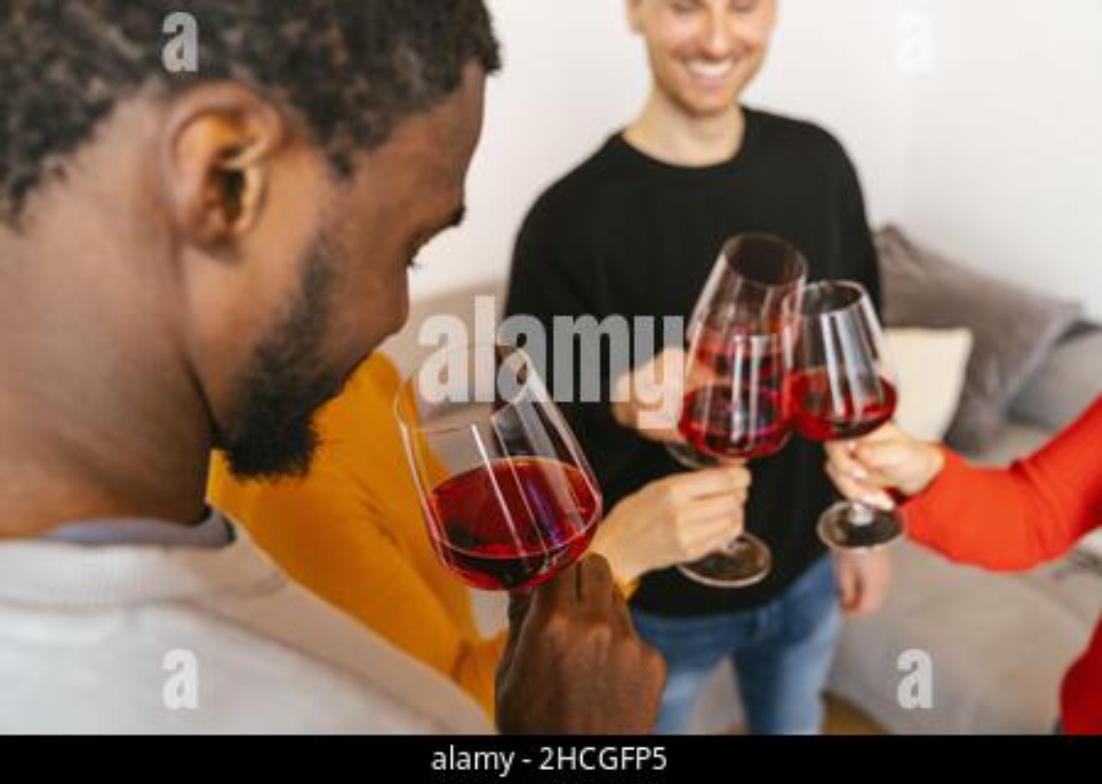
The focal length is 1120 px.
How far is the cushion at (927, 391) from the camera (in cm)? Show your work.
Opposite edges: (928, 328), (929, 440)
Actual span ≈ 19.4 cm
Span in pixels = √((929 - 928)² + (440 - 328)²) = 112 px
Distance = focal length × actual span / span in pixels = 1120 × 19.4 / 112 = 194.0 cm
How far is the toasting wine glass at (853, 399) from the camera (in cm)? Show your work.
Opposite edges: (839, 281), (850, 550)
Actual span ≈ 24.0 cm
Span in pixels = √((850 - 839)² + (550 - 281)²) = 269 px
Distance = focal length × actual span / span in pixels = 1120 × 24.0 / 269 = 99.9 cm
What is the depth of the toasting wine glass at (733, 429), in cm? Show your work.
Opposite edges: (737, 332), (733, 587)
Actual span ≈ 22.4 cm
Span in pixels = √((737 - 733)² + (587 - 332)²) = 255 px
Distance = focal length × actual span / span in pixels = 1120 × 22.4 / 255 = 98.4 cm
